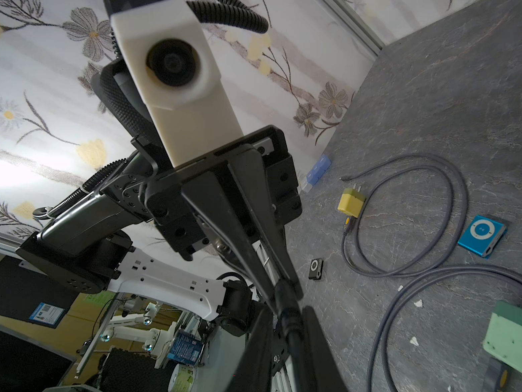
Query: lateral delta fingertips to the yellow adapter at pixel (352, 199)
A rough figure will do.
Result: Close to 133 mm right.
Query: How far forward, along the gripper's axis, is the yellow adapter at pixel (352, 199) from the tips of the jaws? A rough figure will do.
Result: About 328 mm, forward only.
